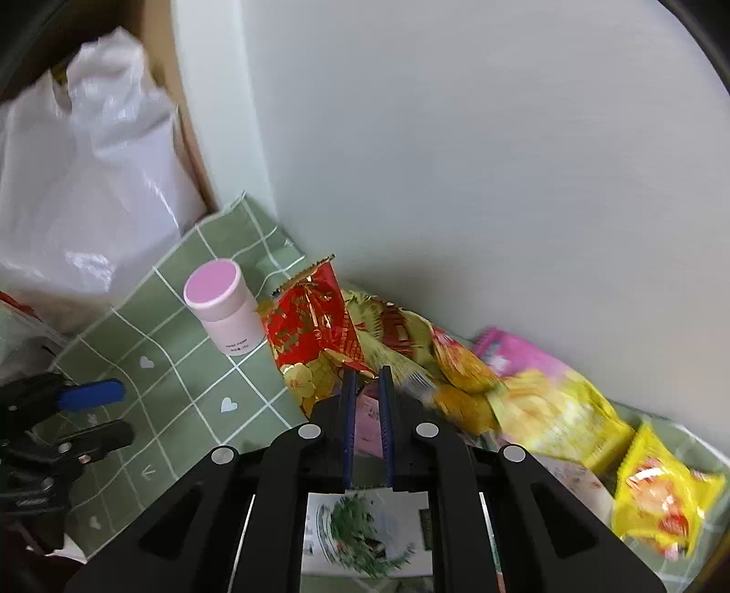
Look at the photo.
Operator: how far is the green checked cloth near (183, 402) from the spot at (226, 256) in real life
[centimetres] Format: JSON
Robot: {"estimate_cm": 14.3}
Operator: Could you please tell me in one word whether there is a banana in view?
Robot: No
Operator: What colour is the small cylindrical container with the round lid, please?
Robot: Pink
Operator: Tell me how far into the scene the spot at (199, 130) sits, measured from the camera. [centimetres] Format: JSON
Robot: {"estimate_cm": 19.0}
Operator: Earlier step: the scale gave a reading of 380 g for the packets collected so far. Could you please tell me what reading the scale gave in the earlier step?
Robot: 380 g
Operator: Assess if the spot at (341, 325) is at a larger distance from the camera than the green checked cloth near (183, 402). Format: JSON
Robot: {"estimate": false}
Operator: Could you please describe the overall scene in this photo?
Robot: A black gripper reaches over a surface covered with a patterned cloth, where several shiny, colourful packets and a small round container are lying. A smooth, pale surface rises behind them, and a whitish plastic bag sits at the upper left. Part of another black device is visible at the left edge.
